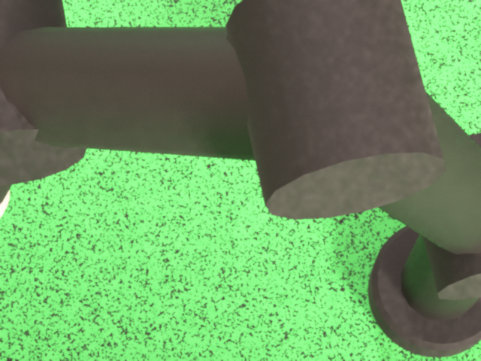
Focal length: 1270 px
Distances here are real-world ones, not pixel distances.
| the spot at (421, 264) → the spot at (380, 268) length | 91 millimeters. |
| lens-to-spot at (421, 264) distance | 807 millimeters. |
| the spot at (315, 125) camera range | 471 millimeters. |
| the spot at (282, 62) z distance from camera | 482 millimeters. |
